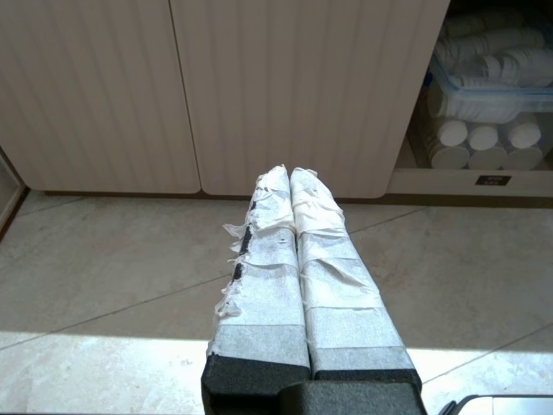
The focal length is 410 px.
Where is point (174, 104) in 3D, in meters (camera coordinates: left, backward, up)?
(0.193, -0.756, 0.193)

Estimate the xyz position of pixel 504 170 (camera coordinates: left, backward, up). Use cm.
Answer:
(-50.6, -92.6, 8.1)

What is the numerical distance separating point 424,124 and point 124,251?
748mm

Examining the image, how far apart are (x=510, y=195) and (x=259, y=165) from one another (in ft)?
1.935

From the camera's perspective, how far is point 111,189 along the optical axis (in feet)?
3.099

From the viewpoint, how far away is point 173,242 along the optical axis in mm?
919

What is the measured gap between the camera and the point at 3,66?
69.4cm

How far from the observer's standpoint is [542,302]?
0.843 m

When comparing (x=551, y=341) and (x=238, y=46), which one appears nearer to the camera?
(x=238, y=46)

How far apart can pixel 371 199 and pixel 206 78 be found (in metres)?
0.508

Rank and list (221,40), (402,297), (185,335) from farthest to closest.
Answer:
(402,297)
(185,335)
(221,40)

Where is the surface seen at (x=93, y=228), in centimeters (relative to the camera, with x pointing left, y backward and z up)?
(43.4, -94.0, -4.9)

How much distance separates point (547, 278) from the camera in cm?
88.1

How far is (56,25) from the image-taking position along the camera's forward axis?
2.084 ft

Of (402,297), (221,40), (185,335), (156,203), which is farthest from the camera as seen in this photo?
(156,203)

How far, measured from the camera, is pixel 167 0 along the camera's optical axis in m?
0.607

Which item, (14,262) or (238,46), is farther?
(14,262)

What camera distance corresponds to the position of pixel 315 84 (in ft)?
2.373

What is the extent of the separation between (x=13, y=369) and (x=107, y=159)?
0.446m

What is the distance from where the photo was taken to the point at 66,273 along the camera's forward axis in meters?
0.852

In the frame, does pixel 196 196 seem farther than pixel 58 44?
Yes

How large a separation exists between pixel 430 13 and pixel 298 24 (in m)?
0.199

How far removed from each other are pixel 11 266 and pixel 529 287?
43.65 inches
